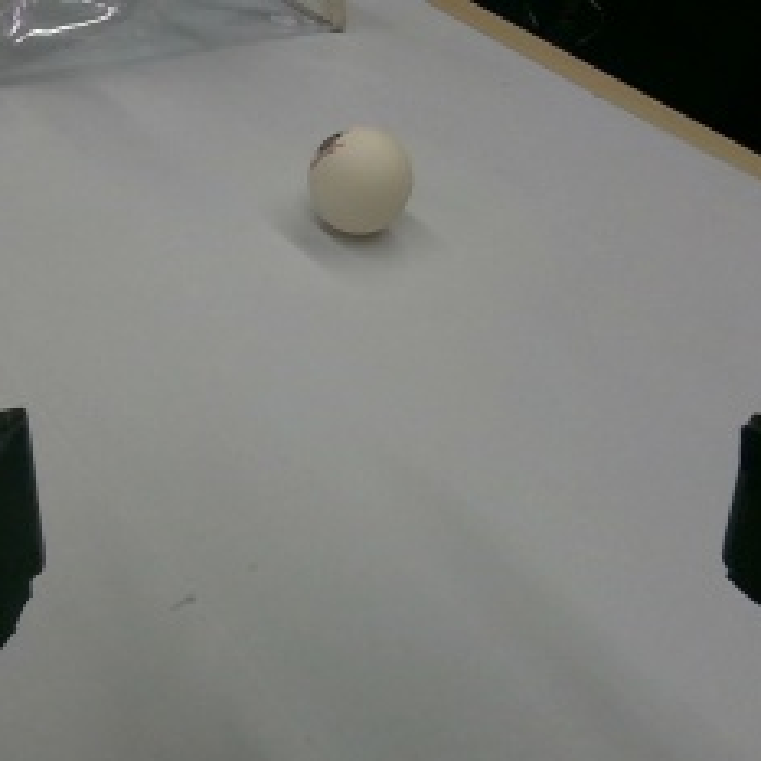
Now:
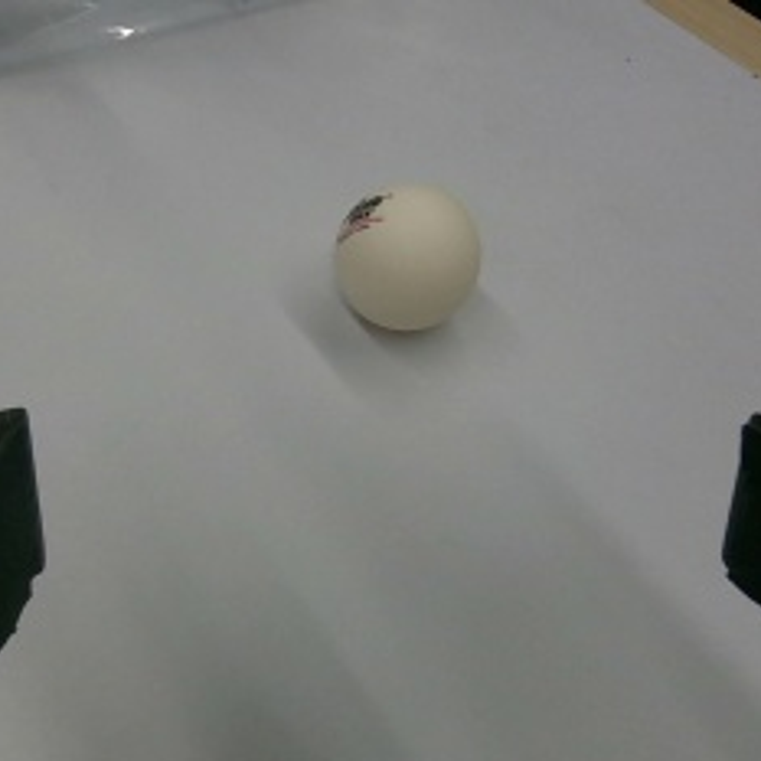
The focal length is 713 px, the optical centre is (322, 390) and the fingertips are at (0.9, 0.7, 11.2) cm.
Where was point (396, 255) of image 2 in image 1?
[354, 170]
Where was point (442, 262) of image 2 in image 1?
[387, 176]
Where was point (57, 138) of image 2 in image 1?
[85, 123]
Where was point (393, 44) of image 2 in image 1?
[330, 69]
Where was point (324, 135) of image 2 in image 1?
[286, 122]
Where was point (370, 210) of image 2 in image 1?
[335, 141]
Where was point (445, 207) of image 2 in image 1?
[387, 141]
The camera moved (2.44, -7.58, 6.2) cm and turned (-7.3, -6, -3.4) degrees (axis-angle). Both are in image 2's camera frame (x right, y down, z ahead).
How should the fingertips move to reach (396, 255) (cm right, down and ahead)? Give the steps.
Match in image 1: (354, 170)
Lens distortion: small
Without the rotation = (354, 170) rotated by (7.3, 6, 3.4) degrees = (450, 67)
Shift in y = 67 - 255 = -188 px
Pixels from centre = 67 - 390 = -323 px
Depth = (focal length * move down - pixels from centre * move ahead) / shift = (713 * (-7.58) - (-323) * 6.2) / (-188) = (-5404.54 - (-2002.6)) / (-188) = -3401.94 / (-188) = 18.1 cm
Right of the camera = (x - centre x) * depth / focal length = (396 - 322) * 18.1 / 713 = 1.9 cm
Down from the camera = (y - centre y) * depth / focal length = (255 - 390) * 18.1 / 713 = -3.4 cm
Offset = (right, down, depth) - fingertips = (1.9, -3.4, 18.1) - (0.9, 0.7, 11.2) = (1.0, -4.1, 6.9) cm
Between the fingers? no
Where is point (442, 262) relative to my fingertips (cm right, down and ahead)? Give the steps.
Match in image 1: (387, 176)
Lens distortion: small
Without the rotation = (387, 176) rotated by (7.3, 6, 3.4) degrees = (485, 75)
Shift in y = 75 - 262 = -187 px
Pixels from centre = 75 - 390 = -315 px
Depth = (focal length * move down - pixels from centre * move ahead) / shift = (713 * (-7.58) - (-315) * 6.2) / (-187) = (-5404.54 - (-1953)) / (-187) = -3451.54 / (-187) = 18.5 cm
Right of the camera = (x - centre x) * depth / focal length = (442 - 322) * 18.5 / 713 = 3.1 cm
Down from the camera = (y - centre y) * depth / focal length = (262 - 390) * 18.5 / 713 = -3.3 cm
Offset = (right, down, depth) - fingertips = (3.1, -3.3, 18.5) - (0.9, 0.7, 11.2) = (2.2, -4.0, 7.3) cm
Between the fingers? no
